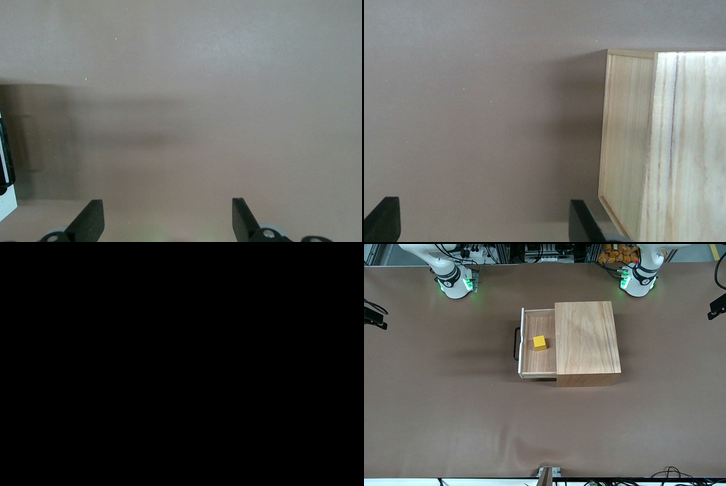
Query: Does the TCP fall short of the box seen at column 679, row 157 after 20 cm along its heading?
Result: yes
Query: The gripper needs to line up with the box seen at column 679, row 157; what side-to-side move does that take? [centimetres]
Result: 27.9 cm to the right
